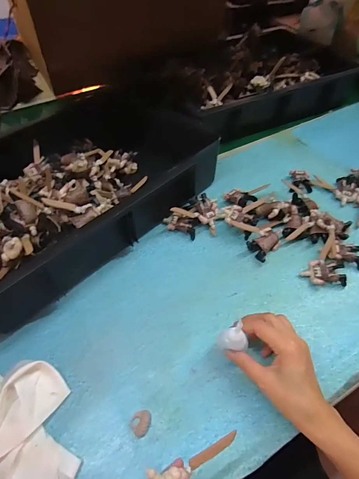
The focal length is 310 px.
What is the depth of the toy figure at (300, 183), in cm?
55.4
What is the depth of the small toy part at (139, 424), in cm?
32.9
